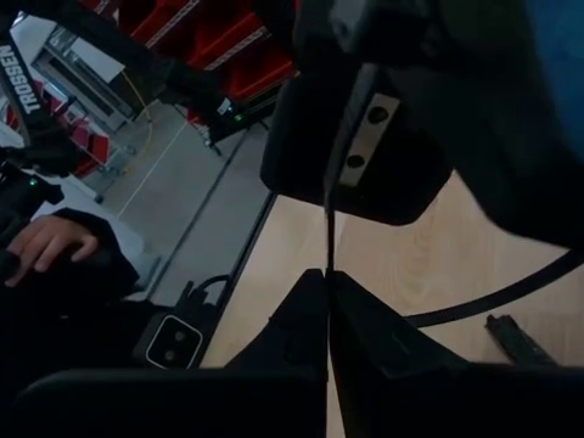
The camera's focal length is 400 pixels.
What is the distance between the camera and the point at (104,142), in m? 3.88 m
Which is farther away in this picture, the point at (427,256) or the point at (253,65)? the point at (253,65)
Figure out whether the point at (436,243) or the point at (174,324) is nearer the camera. the point at (436,243)
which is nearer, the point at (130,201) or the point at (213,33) the point at (213,33)
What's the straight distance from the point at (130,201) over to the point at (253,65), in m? 1.81 m
